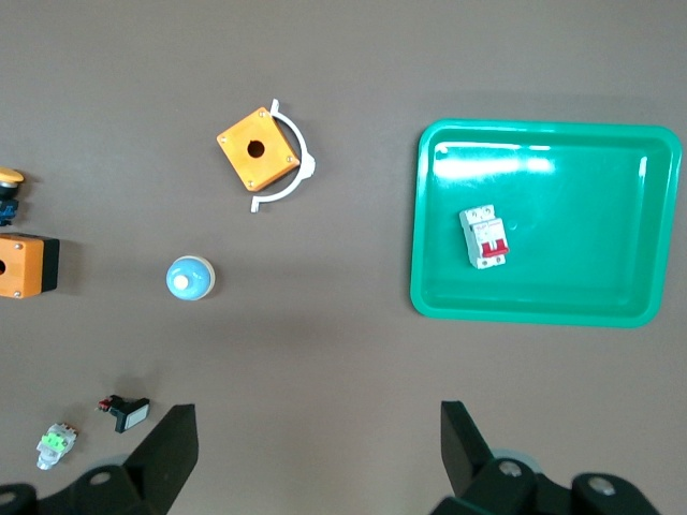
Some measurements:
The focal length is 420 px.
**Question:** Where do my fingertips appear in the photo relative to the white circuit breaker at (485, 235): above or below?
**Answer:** The fingertips appear below the white circuit breaker at (485, 235) in the photo.

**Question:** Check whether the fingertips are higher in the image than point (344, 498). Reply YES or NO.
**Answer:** YES.

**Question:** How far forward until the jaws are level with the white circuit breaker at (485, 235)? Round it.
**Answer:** Something like 35 cm.

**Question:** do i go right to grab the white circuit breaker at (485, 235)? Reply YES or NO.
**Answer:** YES.

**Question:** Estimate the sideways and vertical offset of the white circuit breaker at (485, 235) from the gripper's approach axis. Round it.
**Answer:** Go 18 cm to the right and 5 cm up.

